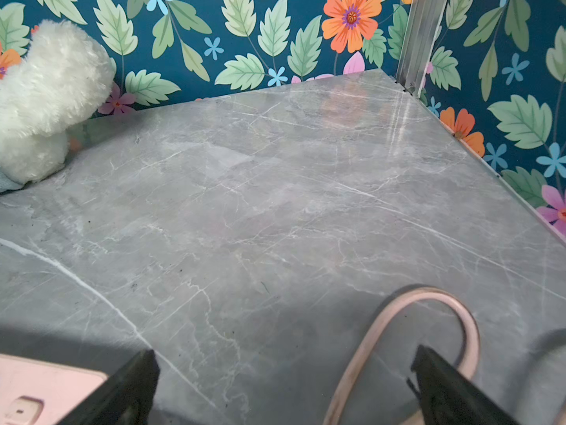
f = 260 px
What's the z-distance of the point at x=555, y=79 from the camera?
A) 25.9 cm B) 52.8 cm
A) 25.9 cm
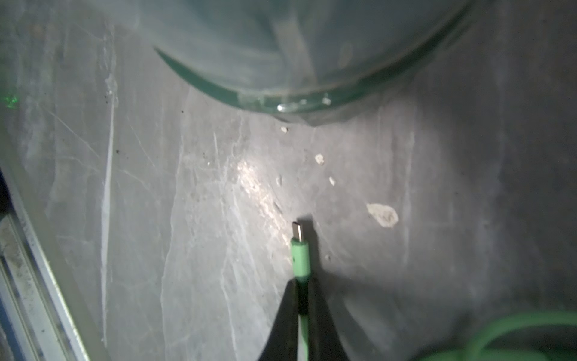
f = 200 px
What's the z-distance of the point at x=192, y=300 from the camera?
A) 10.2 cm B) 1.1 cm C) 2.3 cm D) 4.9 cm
A) 10.2 cm
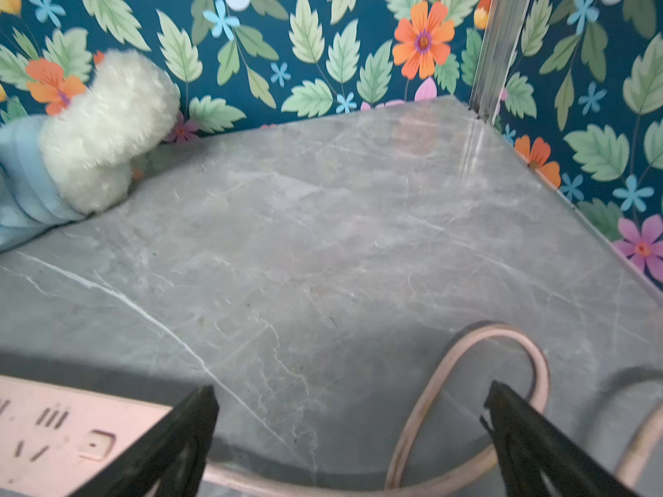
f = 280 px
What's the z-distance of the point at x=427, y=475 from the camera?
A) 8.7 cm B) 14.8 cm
B) 14.8 cm
